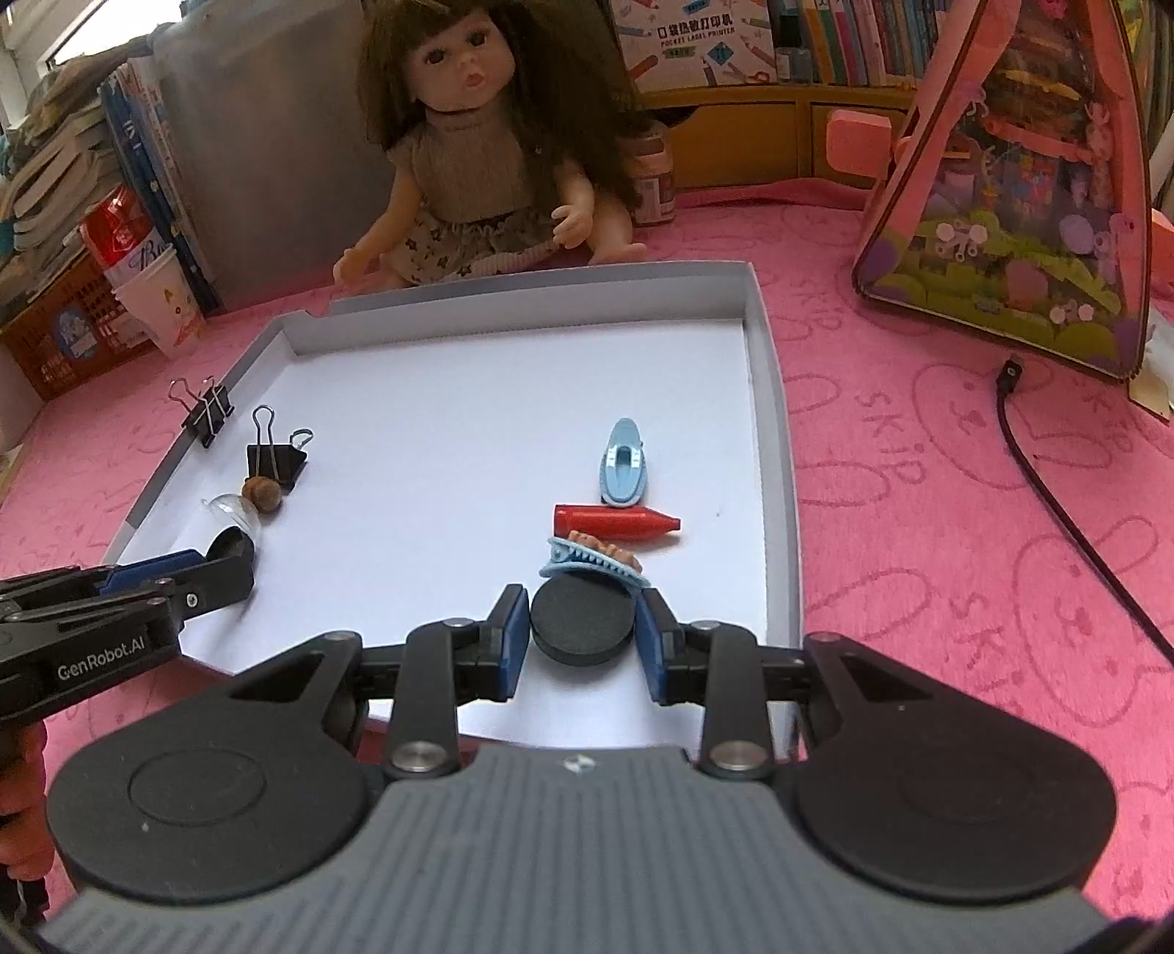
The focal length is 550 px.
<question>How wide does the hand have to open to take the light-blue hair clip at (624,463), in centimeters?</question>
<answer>~1.7 centimeters.</answer>
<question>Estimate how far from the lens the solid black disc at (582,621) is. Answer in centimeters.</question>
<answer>~16.8 centimeters.</answer>
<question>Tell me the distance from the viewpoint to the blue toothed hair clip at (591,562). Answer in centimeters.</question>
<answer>~17.9 centimeters.</answer>
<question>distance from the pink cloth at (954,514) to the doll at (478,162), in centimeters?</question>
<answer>~33.2 centimeters.</answer>
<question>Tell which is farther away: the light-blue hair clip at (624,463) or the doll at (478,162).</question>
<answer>The doll.</answer>
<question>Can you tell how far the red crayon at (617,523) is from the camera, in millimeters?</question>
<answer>~190 millimeters.</answer>
